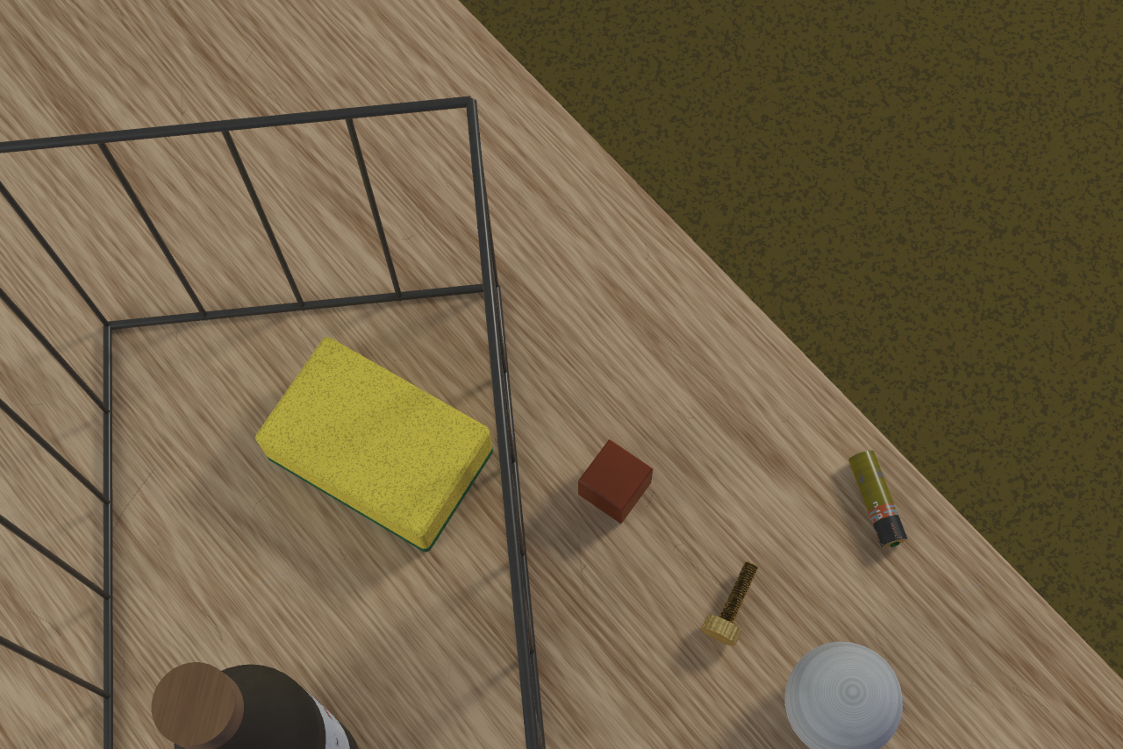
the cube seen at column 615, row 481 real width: 3.0 cm
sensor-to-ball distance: 73.0 cm
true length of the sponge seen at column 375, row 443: 10.8 cm
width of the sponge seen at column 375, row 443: 7.1 cm
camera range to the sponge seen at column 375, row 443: 79.8 cm
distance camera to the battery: 80.7 cm
